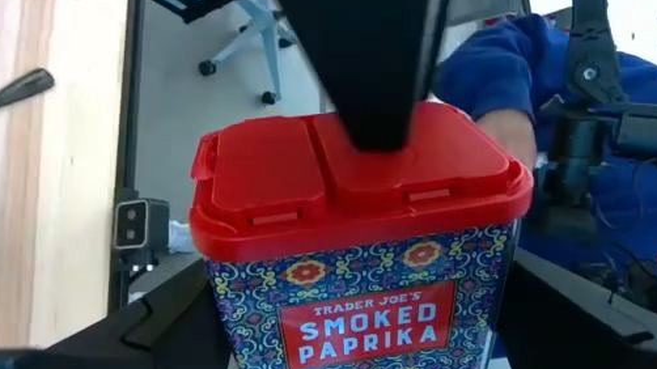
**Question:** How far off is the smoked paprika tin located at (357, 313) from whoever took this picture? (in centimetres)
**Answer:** 8.3cm

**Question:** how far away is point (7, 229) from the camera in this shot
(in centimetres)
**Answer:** 32.6cm

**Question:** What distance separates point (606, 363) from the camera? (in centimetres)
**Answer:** 6.6cm

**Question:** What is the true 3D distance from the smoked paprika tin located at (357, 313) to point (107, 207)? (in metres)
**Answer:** 0.383m

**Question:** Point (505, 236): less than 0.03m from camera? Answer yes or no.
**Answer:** no

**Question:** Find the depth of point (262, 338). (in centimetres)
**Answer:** 8.3cm

